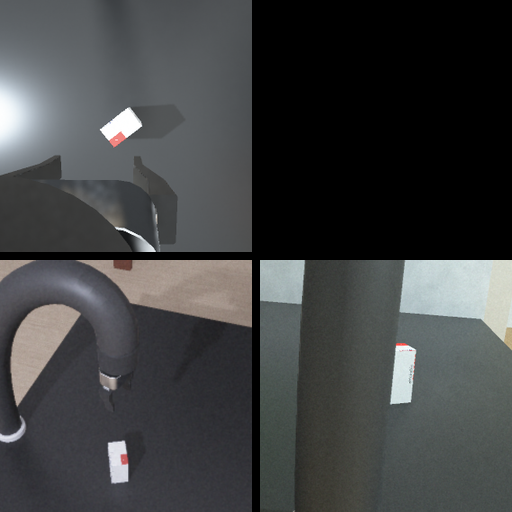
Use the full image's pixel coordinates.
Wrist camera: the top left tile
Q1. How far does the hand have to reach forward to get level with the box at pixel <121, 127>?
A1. 22.4 cm

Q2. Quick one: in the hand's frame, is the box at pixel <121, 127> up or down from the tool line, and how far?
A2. 0.2 cm up

